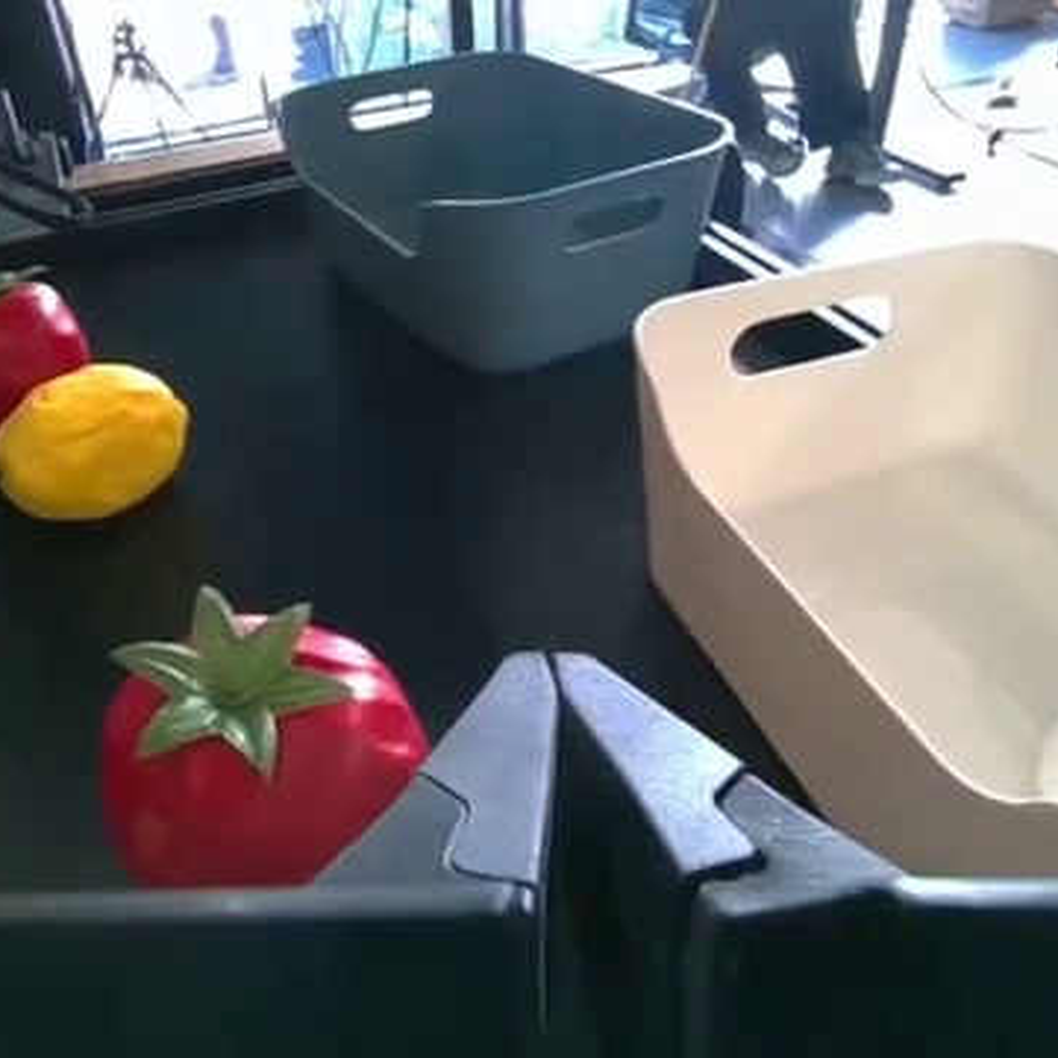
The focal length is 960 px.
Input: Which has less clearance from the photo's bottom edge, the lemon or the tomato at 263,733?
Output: the tomato
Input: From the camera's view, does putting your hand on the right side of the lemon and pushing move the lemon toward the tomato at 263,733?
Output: no
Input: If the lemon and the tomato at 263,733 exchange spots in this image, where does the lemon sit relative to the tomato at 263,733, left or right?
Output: right
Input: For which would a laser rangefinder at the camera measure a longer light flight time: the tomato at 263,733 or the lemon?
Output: the lemon
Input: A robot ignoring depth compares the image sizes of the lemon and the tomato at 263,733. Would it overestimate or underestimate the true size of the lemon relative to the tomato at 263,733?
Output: underestimate
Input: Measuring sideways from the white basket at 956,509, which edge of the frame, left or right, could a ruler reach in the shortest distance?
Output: right
